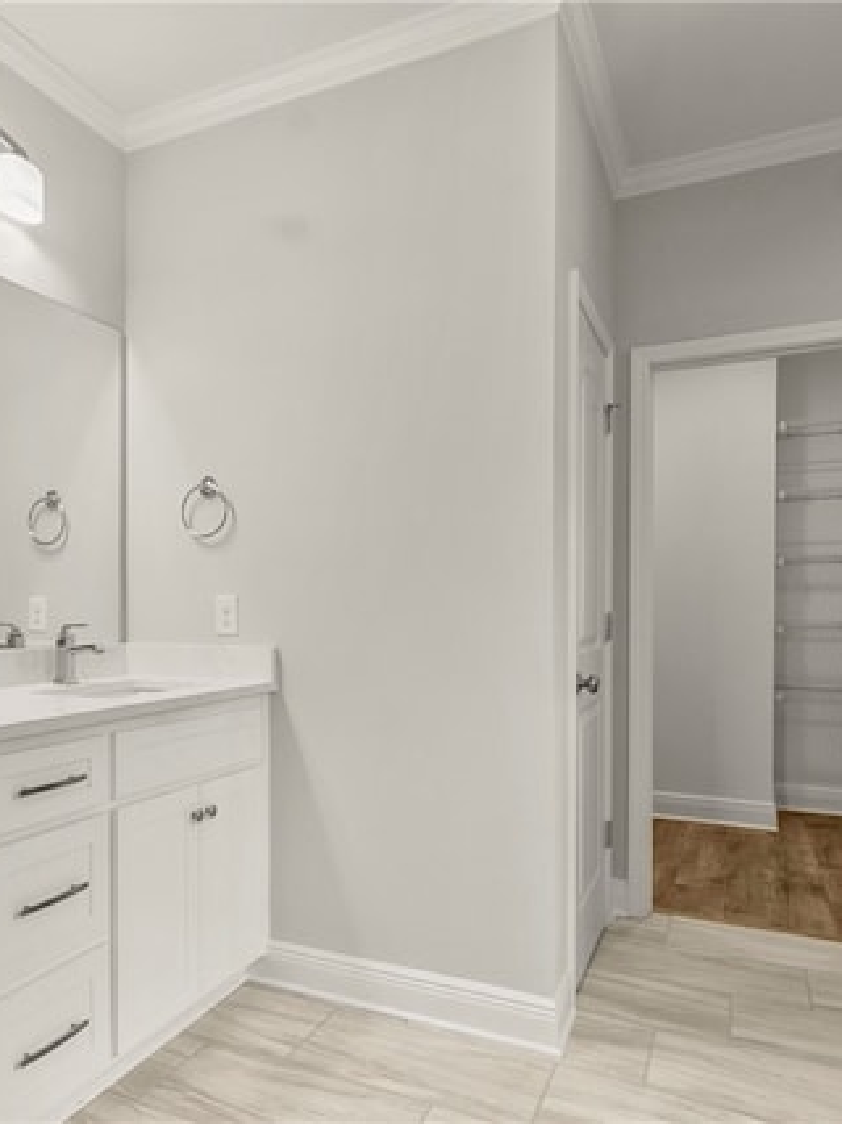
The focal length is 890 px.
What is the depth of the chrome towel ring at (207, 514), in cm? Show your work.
Opposite edges: (207, 475), (207, 544)
Real span ≈ 20.7 cm
Apparent span = 544 - 475 = 69 px
Depth = focal length × real span / apparent span = 890 × 20.7 / 69 = 267.0 cm
